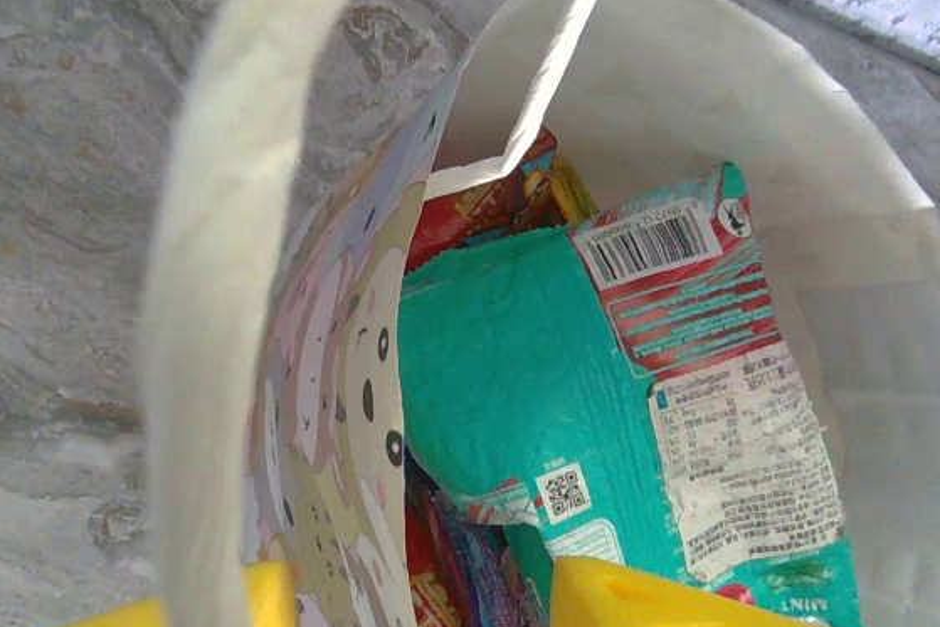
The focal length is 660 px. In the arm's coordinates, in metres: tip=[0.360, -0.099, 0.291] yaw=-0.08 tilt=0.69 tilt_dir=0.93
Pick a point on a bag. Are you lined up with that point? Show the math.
Bag: at (676, 84)
Spot straight below the gripper: (206, 472)
Gap right in the picture ≈ 0.086 m
Gap up in the picture ≈ 0.110 m
Picture right, in the arm's axes = (cos(yaw), sin(yaw)) = (cos(-0.08), sin(-0.08)) = (0.997, -0.080)
Picture up, in the arm's axes = (-sin(yaw), cos(yaw)) = (0.080, 0.997)
Move = gap right × picture right + gap up × picture up = 0.086 × (0.997, -0.080) + 0.110 × (0.080, 0.997) = (0.095, 0.103) m
Goal = tip + move = (0.360, -0.099) + (0.095, 0.103) = (0.455, 0.004) m
Length of the move = √(0.095² + 0.103²) = 0.140 m
Lined up (within 0.02 m)? 0.140 ≥ 0.02, so no
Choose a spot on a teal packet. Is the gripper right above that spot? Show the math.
Teal packet: at (606, 399)
Spot straight below the gripper: (206, 472)
Gap right in the picture ≈ 0.071 m
Gap up in the picture ≈ 0.030 m
Picture right, in the arm's axes = (cos(yaw), sin(yaw)) = (cos(-0.08), sin(-0.08)) = (0.997, -0.080)
Picture up, in the arm's axes = (-sin(yaw), cos(yaw)) = (0.080, 0.997)
Move = gap right × picture right + gap up × picture up = 0.071 × (0.997, -0.080) + 0.030 × (0.080, 0.997) = (0.073, 0.024) m
Goal = tip + move = (0.360, -0.099) + (0.073, 0.024) = (0.433, -0.075) m
Length of the move = √(0.073² + 0.024²) = 0.077 m
Lined up (within 0.02 m)? 0.077 ≥ 0.02, so no
